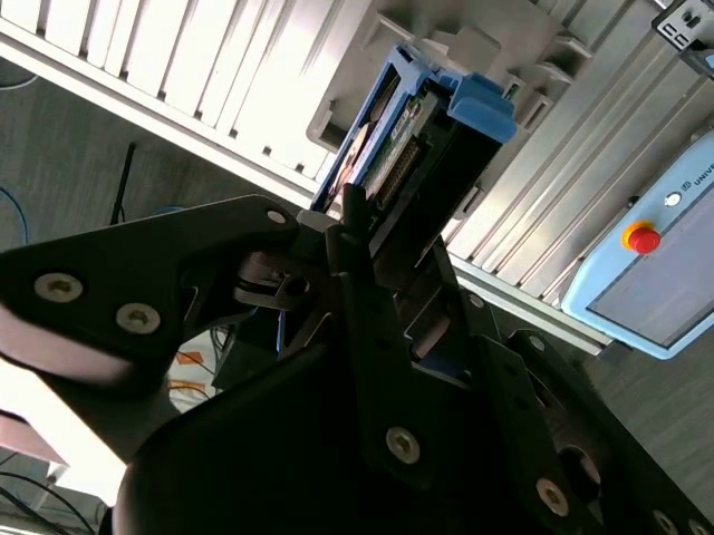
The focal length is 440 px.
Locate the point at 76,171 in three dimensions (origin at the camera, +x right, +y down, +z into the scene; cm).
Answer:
(-85.1, -28.6, 133.1)

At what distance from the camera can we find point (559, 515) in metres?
0.067

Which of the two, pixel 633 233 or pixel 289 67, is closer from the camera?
pixel 289 67

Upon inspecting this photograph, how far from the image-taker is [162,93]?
45.3 cm

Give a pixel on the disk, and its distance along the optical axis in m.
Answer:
(407, 151), 0.136 m

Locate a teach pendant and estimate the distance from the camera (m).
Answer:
(658,256), 0.507 m

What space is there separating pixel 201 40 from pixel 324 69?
0.398 feet

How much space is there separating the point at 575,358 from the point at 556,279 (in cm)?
141.9

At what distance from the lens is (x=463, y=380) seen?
0.101 metres

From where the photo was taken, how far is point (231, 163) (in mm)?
487

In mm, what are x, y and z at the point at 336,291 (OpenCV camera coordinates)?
(-4, 6, 98)

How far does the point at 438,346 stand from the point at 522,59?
406mm

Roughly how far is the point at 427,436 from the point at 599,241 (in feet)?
1.663

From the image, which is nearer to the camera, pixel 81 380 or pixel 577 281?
pixel 81 380

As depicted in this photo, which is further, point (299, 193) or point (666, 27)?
point (299, 193)

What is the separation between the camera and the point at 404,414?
0.072m

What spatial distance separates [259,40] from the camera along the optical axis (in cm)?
42.5

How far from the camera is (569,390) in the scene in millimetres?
107

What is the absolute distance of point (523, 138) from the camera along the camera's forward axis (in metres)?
0.472
